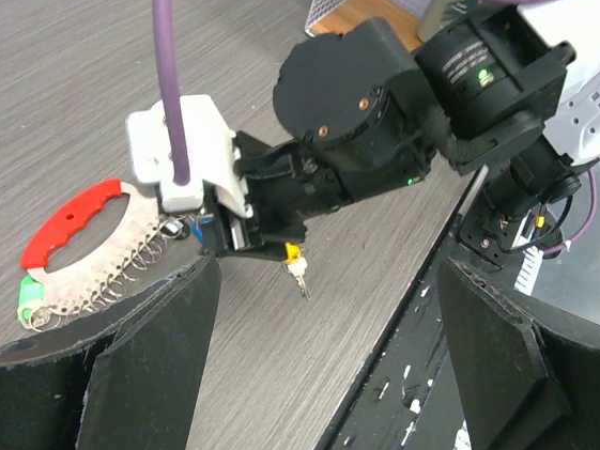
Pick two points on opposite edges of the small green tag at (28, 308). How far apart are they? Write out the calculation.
True size ≈ 4.3 cm
Endpoints: (25, 328), (34, 279)
Apparent size = √((34 - 25)² + (328 - 279)²) = 50 px
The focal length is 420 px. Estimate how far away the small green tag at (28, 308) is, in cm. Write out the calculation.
Distance = focal length · true size / apparent size = 420 · 4.3 / 50 = 36.1 cm
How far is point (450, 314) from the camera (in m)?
0.134
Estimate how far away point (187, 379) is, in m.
0.115
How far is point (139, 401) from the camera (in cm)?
8.6
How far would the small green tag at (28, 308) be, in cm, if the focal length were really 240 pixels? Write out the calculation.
Distance = focal length · true size / apparent size = 240 · 4.3 / 50 = 20.6 cm
